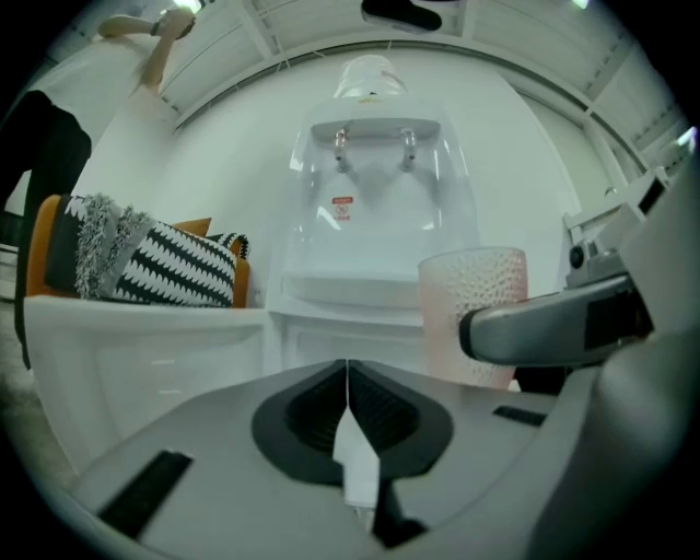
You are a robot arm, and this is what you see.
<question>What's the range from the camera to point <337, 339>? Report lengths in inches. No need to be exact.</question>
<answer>10 in</answer>
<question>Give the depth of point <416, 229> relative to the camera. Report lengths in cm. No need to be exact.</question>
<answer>23 cm</answer>
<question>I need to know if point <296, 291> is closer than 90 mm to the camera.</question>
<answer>no</answer>
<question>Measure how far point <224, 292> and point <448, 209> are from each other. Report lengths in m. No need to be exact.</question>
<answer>0.58 m</answer>
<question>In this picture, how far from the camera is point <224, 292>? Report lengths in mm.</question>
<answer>424 mm</answer>
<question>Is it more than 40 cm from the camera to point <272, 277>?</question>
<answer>no</answer>
